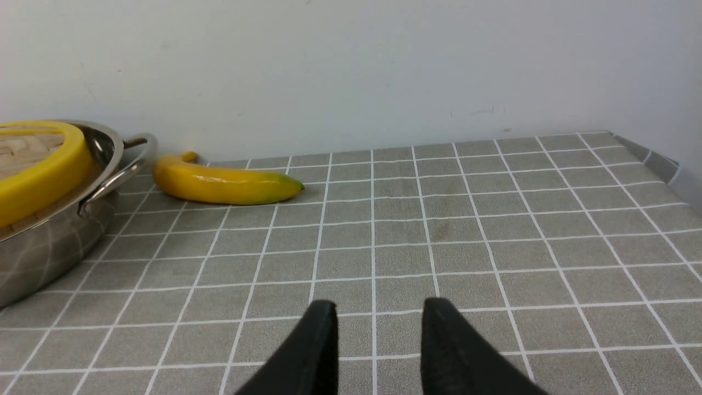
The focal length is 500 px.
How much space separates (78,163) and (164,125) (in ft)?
0.549

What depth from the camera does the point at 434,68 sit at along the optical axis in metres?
0.544

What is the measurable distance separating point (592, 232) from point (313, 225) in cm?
24.3

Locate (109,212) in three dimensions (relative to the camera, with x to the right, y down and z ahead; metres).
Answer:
(-0.224, 0.005, 0.444)

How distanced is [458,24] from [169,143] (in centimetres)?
35.5

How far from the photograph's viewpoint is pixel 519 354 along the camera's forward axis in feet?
1.040

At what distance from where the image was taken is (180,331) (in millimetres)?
359

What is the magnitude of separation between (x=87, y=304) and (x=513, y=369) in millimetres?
393

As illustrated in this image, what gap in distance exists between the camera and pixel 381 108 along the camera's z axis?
57.1 cm

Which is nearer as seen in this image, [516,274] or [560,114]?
[516,274]

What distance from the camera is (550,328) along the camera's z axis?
333mm

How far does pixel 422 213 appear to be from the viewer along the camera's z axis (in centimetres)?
46.5

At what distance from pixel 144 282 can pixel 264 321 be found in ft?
0.393

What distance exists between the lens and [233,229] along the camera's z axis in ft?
1.531

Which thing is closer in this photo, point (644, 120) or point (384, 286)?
point (384, 286)

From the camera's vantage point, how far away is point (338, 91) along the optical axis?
21.94 inches

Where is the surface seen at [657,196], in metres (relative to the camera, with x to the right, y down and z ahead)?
(0.273, -0.009, 0.460)

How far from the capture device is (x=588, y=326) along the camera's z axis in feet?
1.092

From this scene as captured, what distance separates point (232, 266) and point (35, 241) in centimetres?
14.3

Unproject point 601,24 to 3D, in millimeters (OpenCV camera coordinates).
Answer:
(250, -189, 521)

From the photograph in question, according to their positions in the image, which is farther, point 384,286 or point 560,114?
point 560,114
